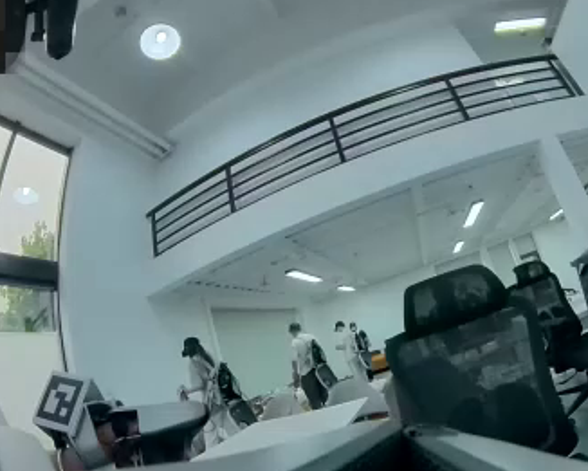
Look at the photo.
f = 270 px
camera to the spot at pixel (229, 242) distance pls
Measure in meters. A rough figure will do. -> 3.4 metres
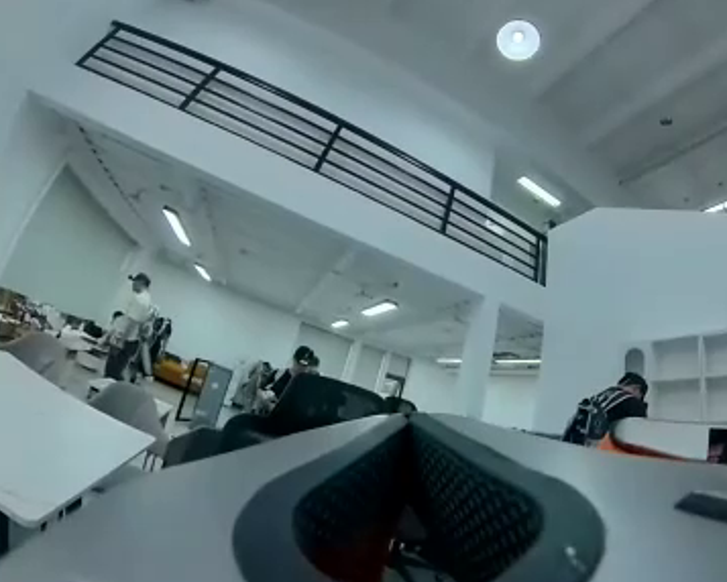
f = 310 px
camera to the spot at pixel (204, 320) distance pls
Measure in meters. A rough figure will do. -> 6.5 metres
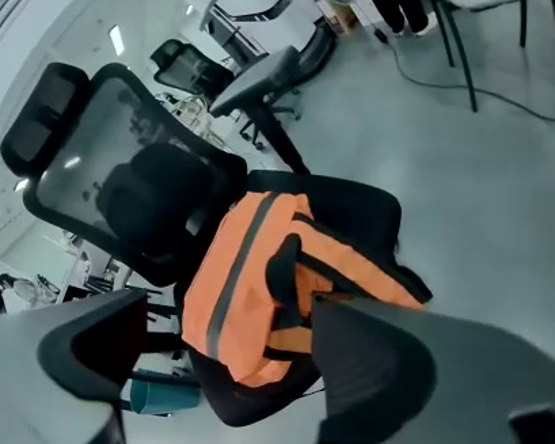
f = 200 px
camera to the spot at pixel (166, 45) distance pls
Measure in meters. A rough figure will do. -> 1.1 metres
